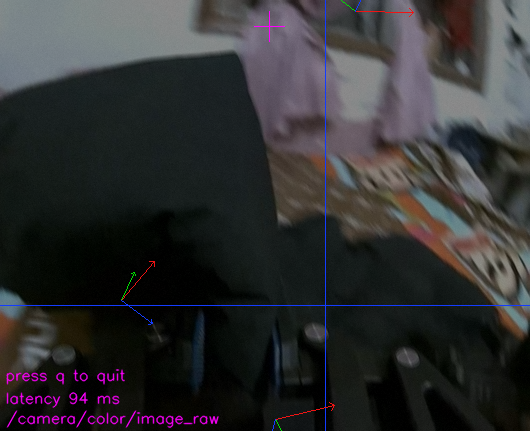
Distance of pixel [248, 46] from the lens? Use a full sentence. The distance from the camera to pixel [248, 46] comes out to 1.056 m.
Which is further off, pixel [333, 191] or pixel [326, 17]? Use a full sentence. Comparing pixel [326, 17] and pixel [333, 191], the more distant object is pixel [326, 17].
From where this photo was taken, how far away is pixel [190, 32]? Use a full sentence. In camera coordinates, pixel [190, 32] has a depth of 1.018 m.
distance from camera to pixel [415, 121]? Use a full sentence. Pixel [415, 121] appears at a camera distance of 1.382 m.
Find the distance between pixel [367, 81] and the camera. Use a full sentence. The z-distance from the camera to pixel [367, 81] is 1.310 m.
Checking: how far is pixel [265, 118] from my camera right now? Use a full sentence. Relative to the camera, pixel [265, 118] sits at a depth of 1.185 m.
